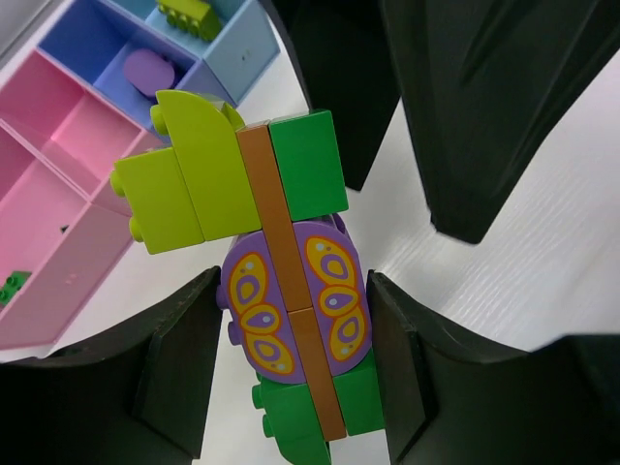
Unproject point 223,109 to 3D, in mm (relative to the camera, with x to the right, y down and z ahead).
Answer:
(-28, -38, 116)

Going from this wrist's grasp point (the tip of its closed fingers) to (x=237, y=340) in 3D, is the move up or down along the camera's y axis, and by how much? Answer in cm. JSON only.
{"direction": "down", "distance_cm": 2.0}

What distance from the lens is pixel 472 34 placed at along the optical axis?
74mm

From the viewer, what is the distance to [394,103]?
166 mm

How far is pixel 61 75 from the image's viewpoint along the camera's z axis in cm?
38.8

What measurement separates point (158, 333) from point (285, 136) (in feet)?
0.21

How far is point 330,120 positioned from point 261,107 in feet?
0.94

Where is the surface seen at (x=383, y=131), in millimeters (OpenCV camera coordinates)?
(31, -45, 169)

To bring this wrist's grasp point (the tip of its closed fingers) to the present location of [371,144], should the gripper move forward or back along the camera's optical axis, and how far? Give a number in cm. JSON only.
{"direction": "forward", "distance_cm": 1.9}

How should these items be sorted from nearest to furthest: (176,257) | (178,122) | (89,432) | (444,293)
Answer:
1. (89,432)
2. (178,122)
3. (444,293)
4. (176,257)

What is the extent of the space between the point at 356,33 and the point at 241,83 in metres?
0.24

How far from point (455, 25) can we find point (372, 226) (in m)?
0.26

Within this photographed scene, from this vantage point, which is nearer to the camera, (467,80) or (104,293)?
(467,80)

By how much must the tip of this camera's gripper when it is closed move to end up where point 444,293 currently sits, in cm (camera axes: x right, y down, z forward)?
(11.3, 3.0, 15.8)

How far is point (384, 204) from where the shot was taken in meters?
0.33

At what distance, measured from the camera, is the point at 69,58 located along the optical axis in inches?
15.17

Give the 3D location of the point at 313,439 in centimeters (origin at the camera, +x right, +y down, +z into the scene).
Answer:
(0.0, 8.1, 14.8)

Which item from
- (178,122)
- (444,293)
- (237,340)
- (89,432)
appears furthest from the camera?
(444,293)

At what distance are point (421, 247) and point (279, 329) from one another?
21.4 centimetres

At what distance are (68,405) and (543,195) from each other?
34.4 centimetres

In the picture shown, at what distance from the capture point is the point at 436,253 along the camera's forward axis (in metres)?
0.32

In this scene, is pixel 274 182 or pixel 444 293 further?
pixel 444 293

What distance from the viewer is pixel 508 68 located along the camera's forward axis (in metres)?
0.08

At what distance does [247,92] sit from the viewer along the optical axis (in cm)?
38.5

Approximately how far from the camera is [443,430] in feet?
0.22

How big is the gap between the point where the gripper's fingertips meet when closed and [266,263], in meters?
0.03

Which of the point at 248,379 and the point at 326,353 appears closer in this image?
the point at 326,353
